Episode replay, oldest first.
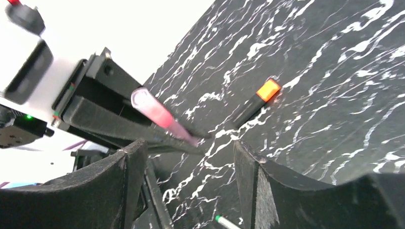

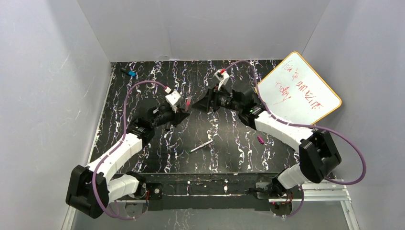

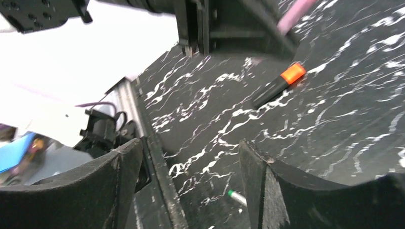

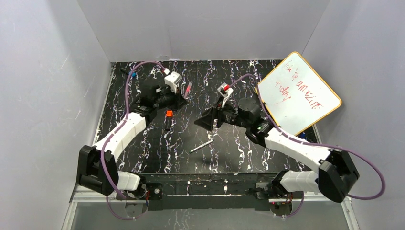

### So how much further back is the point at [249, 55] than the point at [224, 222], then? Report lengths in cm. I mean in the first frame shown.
11.7 cm

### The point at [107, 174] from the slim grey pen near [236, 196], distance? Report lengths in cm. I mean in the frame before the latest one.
28.4 cm

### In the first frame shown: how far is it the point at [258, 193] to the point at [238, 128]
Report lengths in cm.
32.3 cm

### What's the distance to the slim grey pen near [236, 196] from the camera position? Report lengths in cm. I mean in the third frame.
33.9 cm

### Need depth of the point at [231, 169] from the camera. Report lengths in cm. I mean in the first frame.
38.1 cm

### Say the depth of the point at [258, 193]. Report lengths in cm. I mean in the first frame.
8.6 cm

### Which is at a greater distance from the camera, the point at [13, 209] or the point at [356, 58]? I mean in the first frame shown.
The point at [356, 58]

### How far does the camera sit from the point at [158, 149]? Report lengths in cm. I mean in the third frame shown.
48.6 cm

